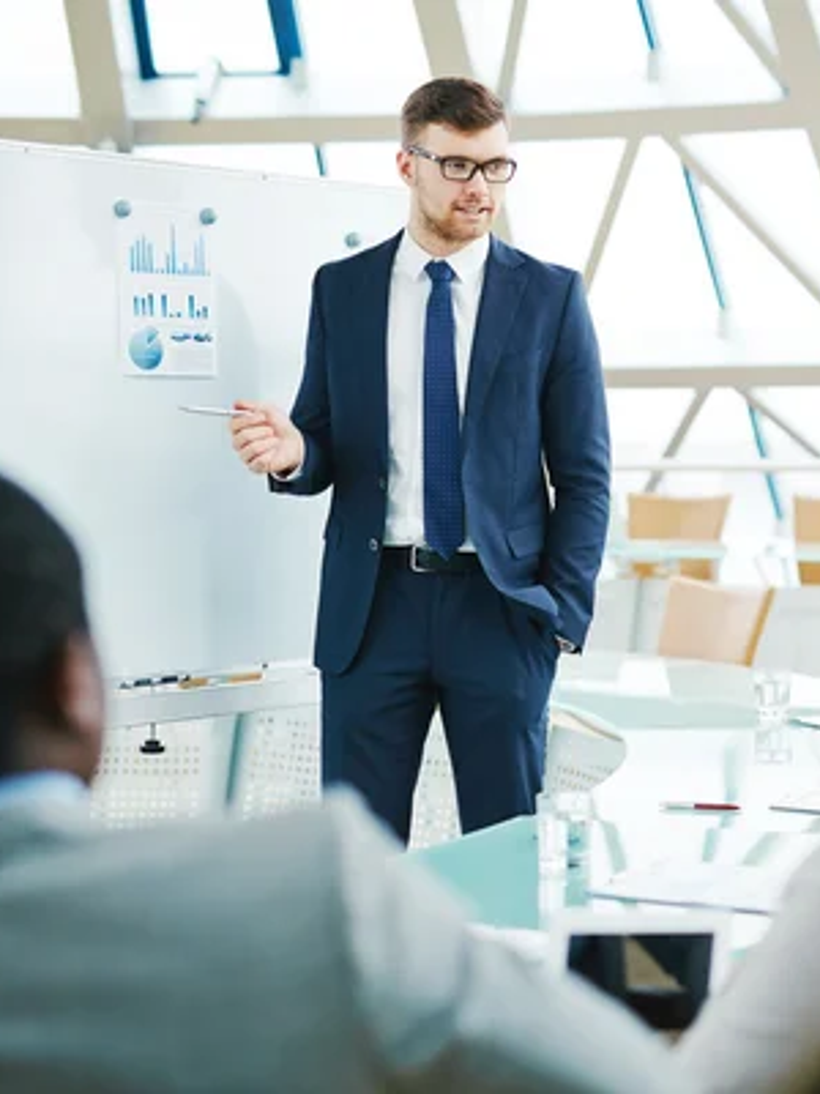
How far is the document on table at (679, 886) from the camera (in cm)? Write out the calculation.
Opposite edges: (590, 889), (779, 900)
Actual span ≈ 26.0 cm
Span in pixels = √((779 - 590)² + (900 - 889)²) = 189 px
Focal length ≈ 1860 px
Depth = focal length · actual span / span in pixels = 1860 · 26.0 / 189 = 255.9 cm
